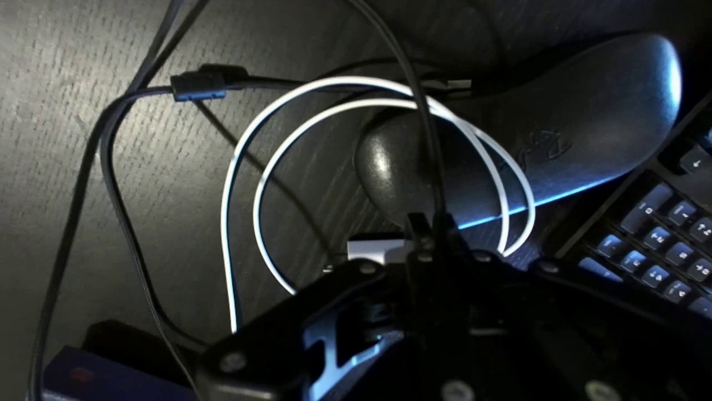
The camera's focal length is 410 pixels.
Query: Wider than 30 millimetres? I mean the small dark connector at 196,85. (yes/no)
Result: no
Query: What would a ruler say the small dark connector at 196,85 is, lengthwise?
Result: 25 millimetres
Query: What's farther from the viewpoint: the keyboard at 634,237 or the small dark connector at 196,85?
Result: the keyboard
